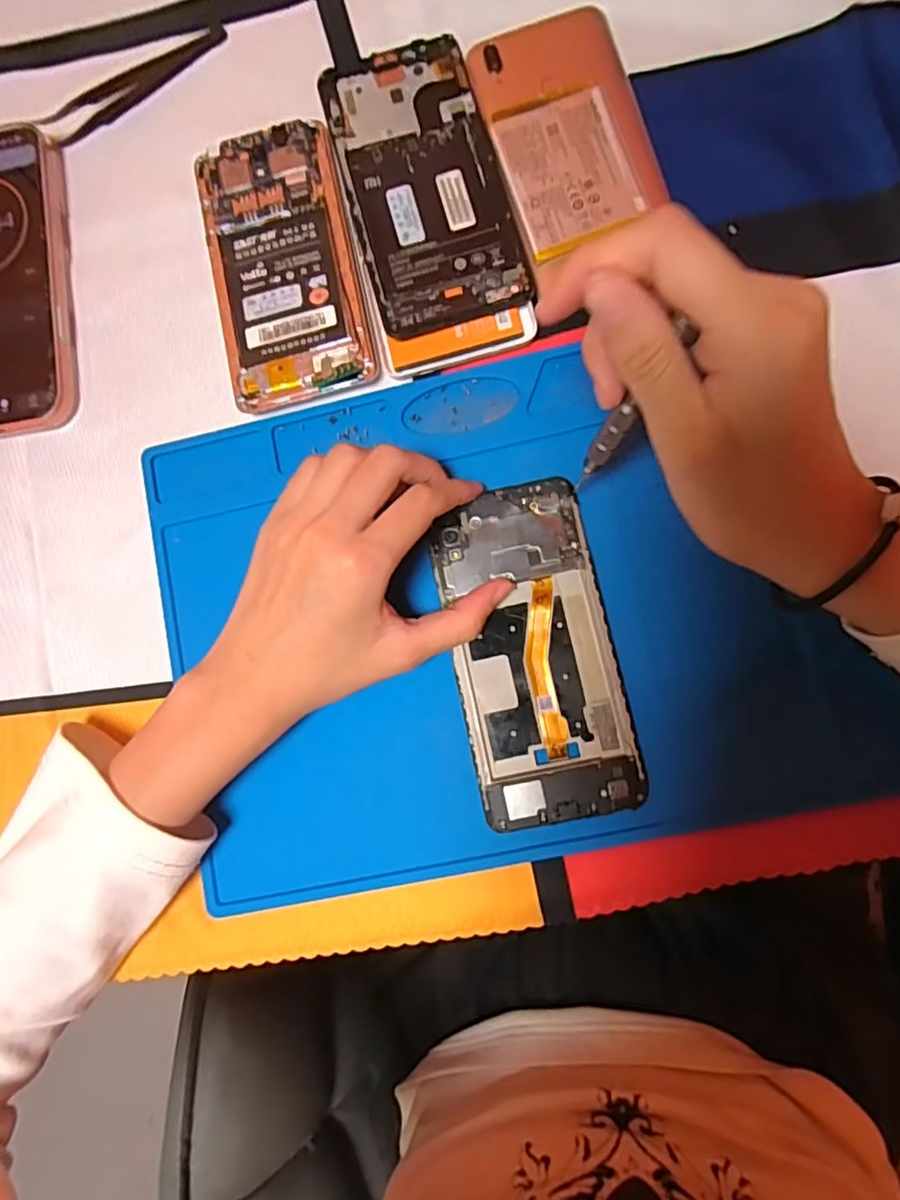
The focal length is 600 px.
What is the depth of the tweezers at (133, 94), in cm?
32.9
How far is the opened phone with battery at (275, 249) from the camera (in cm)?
30.1
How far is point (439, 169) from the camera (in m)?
0.29
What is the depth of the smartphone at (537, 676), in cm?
27.1
